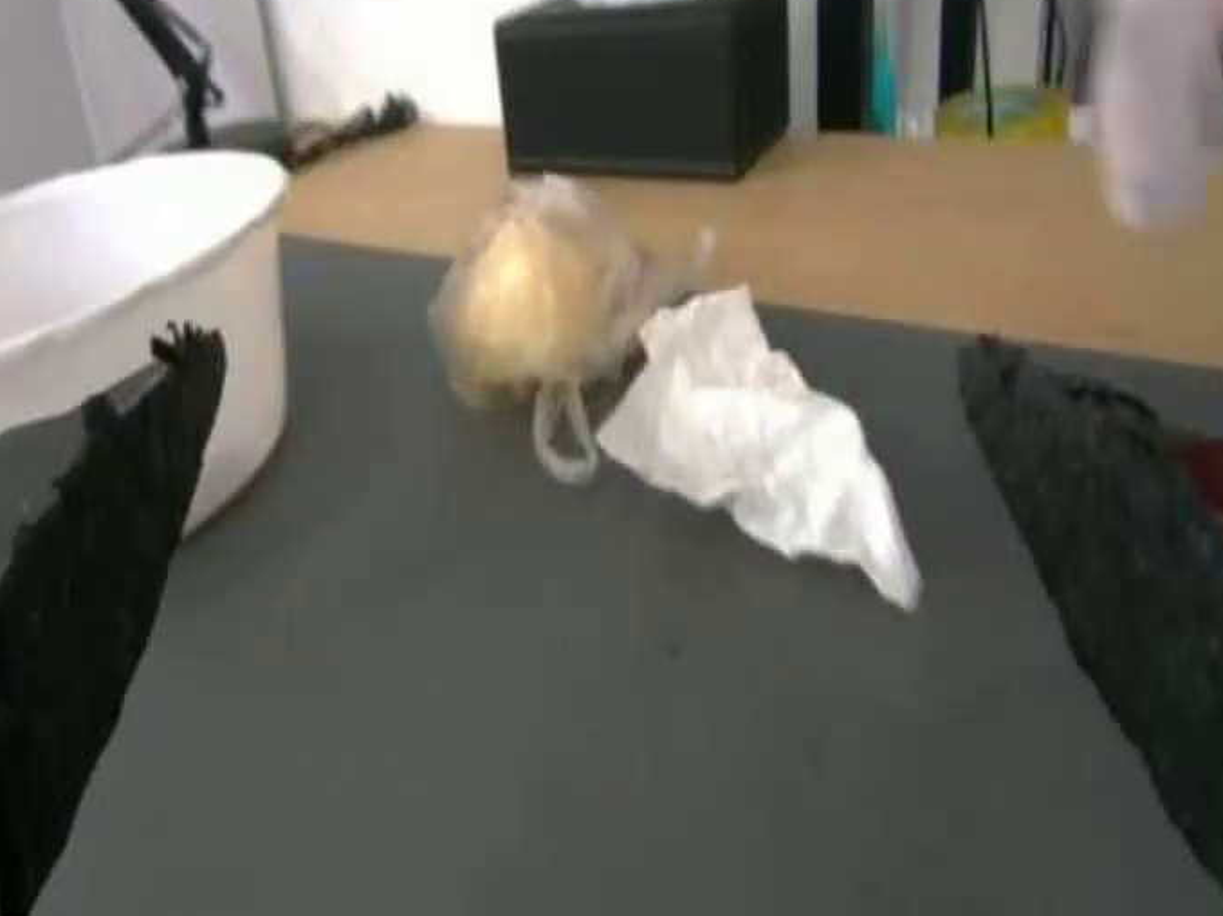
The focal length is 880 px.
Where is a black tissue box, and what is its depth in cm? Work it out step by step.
Pixel: (673, 89)
Edge pixels: (501, 96), (787, 71)
Size in pixels = √((787 - 501)² + (96 - 71)²) = 287 px
Physical size ≈ 22.6 cm
Distance from the camera = focal length · physical size / size in pixels = 880 · 22.6 / 287 = 69.3 cm
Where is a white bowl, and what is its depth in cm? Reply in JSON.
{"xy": [163, 229], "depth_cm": 49.0}
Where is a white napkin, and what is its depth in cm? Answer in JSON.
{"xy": [722, 428], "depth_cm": 33.5}
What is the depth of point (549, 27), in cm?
68.5
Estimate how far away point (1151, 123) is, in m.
0.149
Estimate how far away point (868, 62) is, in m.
0.822
